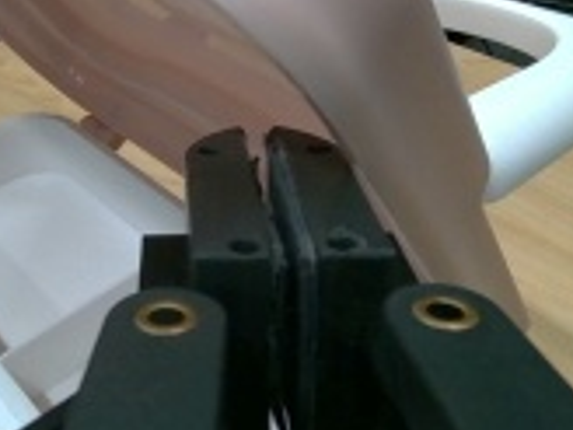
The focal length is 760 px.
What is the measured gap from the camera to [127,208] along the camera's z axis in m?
0.284

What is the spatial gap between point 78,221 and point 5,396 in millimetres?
86

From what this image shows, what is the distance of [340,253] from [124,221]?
22.1cm

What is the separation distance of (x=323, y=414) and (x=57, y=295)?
0.653 ft

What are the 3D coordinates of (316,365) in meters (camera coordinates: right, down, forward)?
(0.003, 0.015, 0.080)

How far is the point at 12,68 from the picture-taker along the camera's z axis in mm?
589

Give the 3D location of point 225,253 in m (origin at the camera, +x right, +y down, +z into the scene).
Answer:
(-0.006, 0.004, 0.078)

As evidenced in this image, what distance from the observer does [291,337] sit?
84 millimetres

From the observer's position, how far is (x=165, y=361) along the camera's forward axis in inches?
2.50

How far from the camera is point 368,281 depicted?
7.8 cm

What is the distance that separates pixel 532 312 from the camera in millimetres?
390

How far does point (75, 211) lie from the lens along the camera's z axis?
29.3 centimetres

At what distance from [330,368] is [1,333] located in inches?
7.81

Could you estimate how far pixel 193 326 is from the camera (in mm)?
69

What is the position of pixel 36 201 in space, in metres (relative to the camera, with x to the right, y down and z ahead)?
(-0.101, -0.005, 0.298)

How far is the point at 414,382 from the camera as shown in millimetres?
66

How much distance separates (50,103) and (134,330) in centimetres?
51.5
